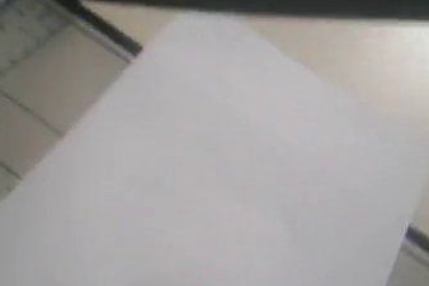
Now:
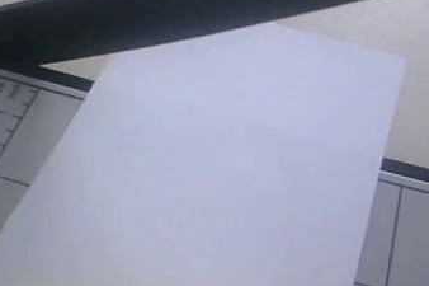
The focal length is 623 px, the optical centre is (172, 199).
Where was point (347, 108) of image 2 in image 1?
[367, 155]
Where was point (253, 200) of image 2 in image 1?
[249, 207]
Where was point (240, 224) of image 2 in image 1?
[229, 226]
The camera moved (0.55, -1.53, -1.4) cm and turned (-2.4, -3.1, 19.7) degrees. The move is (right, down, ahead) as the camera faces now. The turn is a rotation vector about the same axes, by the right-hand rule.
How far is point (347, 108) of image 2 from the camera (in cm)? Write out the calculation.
In image 1: (367, 155)
Lens distortion: small
Without the rotation = (367, 155) rotated by (2.4, 3.1, -19.7) degrees = (374, 58)
Shift in y = 58 − 108 = -50 px
Pixels from centre = 58 − 199 = -141 px
Depth = (focal length × move down − pixels from centre × move ahead) ÷ shift = (623 × (-1.53) − (-141) × (-1.4)) ÷ (-50) = (-953.19 − 197.4) ÷ (-50) = -1150.59 ÷ (-50) = 23.0 cm
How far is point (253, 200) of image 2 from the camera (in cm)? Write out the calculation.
In image 1: (249, 207)
Lens distortion: small
Without the rotation = (249, 207) rotated by (2.4, 3.1, -19.7) degrees = (277, 149)
Shift in y = 149 − 200 = -51 px
Pixels from centre = 149 − 199 = -50 px
Depth = (focal length × move down − pixels from centre × move ahead) ÷ shift = (623 × (-1.53) − (-50) × (-1.4)) ÷ (-51) = (-953.19 − 70) ÷ (-51) = -1023.19 ÷ (-51) = 20.1 cm
